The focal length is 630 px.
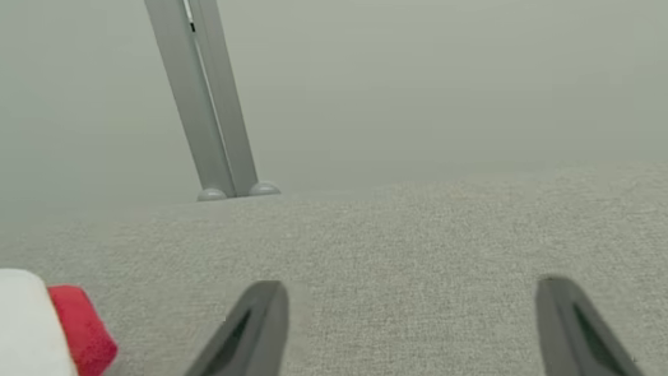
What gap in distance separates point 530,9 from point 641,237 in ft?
1.31

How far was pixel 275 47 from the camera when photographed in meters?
0.71

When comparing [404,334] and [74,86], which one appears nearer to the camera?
[404,334]

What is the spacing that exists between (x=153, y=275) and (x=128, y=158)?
460 mm

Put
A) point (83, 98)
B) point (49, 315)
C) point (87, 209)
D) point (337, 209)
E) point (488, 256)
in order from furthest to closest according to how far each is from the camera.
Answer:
point (87, 209)
point (83, 98)
point (337, 209)
point (488, 256)
point (49, 315)

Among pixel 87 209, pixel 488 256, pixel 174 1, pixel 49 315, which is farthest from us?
pixel 87 209

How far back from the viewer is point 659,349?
0.802ft

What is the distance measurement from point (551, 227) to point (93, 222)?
308mm

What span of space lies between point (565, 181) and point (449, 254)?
0.12 metres

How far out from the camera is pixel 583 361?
83 millimetres

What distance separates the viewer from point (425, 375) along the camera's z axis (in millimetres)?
252

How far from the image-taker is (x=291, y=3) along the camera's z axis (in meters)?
0.69

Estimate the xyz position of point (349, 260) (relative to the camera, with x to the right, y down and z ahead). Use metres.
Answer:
(0.009, 0.040, 0.343)

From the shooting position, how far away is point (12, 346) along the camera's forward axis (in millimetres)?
186

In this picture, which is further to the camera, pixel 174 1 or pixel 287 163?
pixel 287 163

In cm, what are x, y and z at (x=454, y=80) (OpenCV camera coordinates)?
(13.5, -11.8, 70.1)

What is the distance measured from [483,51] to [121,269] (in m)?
0.47

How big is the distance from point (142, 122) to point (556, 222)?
1.803 feet

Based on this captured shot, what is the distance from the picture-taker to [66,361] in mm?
188

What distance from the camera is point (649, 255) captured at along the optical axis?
0.31 m

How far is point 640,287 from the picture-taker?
28.4cm

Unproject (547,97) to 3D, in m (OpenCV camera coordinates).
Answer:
(0.240, -0.101, 0.697)

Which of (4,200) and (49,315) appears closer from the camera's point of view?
(49,315)
